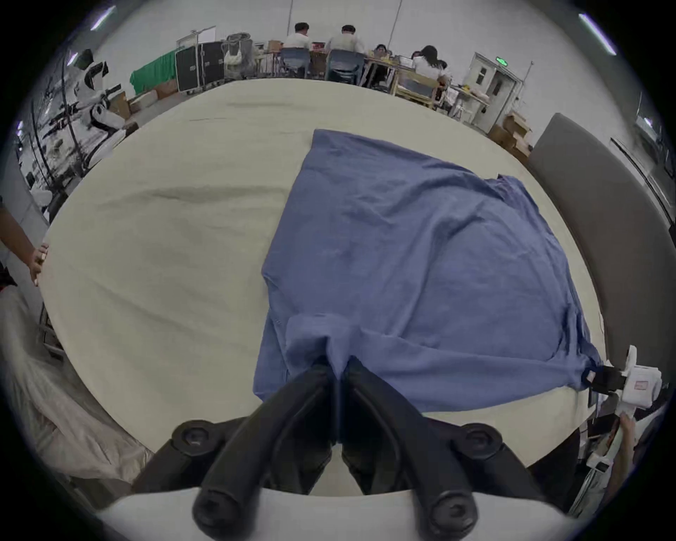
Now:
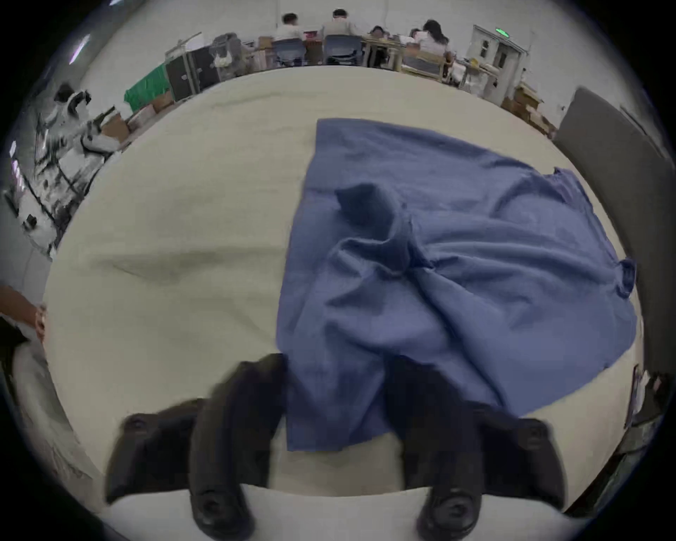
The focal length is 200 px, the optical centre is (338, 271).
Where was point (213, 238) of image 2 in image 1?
[247, 181]
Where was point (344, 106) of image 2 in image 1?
[335, 120]
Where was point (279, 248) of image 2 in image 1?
[287, 188]
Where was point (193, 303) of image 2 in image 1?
[232, 208]
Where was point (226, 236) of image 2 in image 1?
[256, 181]
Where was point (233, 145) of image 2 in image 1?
[257, 135]
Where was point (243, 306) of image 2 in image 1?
[264, 210]
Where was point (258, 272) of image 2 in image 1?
[274, 197]
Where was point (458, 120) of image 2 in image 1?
[421, 137]
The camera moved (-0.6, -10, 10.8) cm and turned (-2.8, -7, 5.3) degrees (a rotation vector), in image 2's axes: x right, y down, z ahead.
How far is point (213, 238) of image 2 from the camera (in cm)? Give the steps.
In image 1: (247, 181)
Lens distortion: too large to triangulate
Estimated depth: about 14.3 cm
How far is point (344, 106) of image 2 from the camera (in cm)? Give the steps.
In image 1: (335, 120)
Lens distortion: too large to triangulate
Estimated depth: about 27.2 cm
